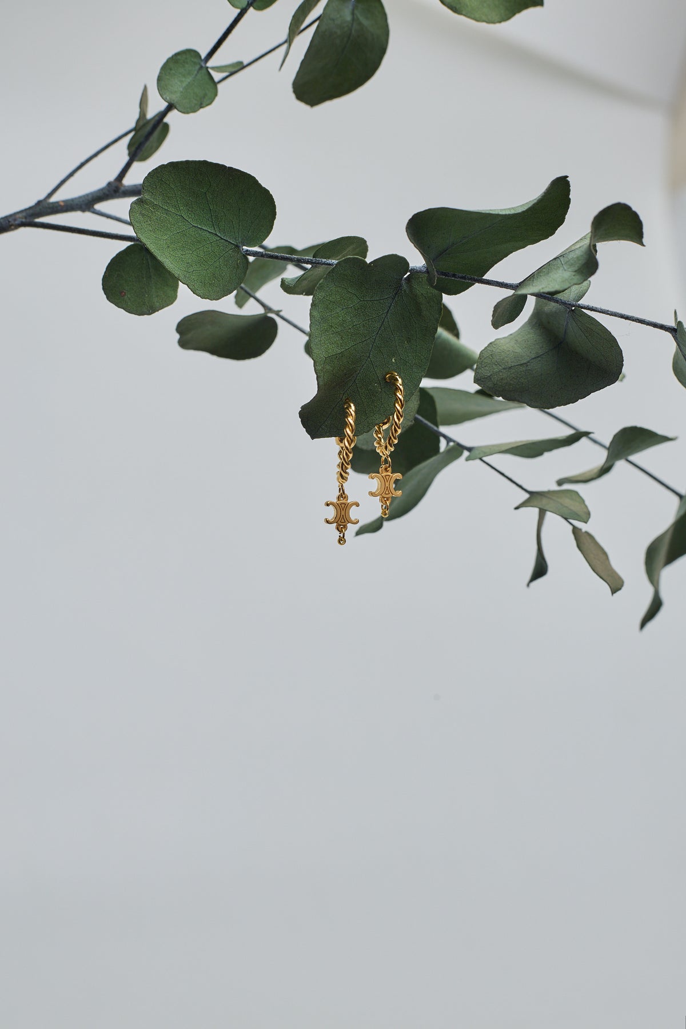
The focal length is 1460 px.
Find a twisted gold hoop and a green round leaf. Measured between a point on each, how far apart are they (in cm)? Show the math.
Twisted gold hoop: at (343, 477), depth ≈ 37.9 cm
Green round leaf: at (368, 340), depth ≈ 34.4 cm
Difference across the image ≈ 3.2 cm
Depth difference = 37.9 - 34.4 = 3.5 cm
Straight-line distance = √(difference across the image² + depth difference²) = √(3.2² + 3.5²) = 4.7 cm
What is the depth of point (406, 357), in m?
0.35
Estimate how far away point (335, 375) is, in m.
0.34
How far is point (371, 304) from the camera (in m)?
0.34
